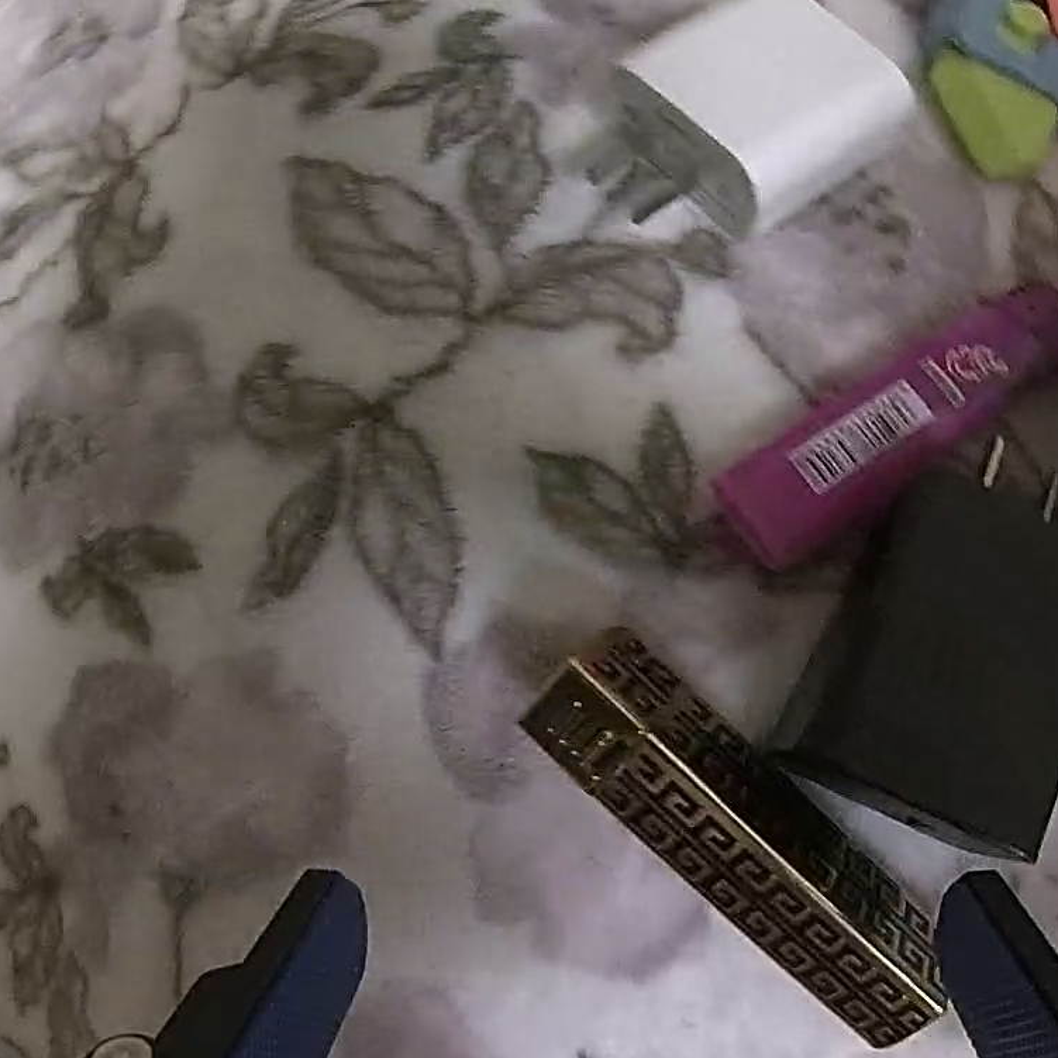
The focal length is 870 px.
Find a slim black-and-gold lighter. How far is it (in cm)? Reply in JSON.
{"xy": [621, 724], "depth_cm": 12.4}
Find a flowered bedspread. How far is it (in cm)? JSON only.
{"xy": [113, 386], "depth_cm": 14.7}
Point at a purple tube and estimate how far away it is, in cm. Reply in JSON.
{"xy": [833, 469], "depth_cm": 13.9}
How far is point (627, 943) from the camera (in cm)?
14.2
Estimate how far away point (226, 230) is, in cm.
15.1
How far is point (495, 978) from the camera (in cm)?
14.1
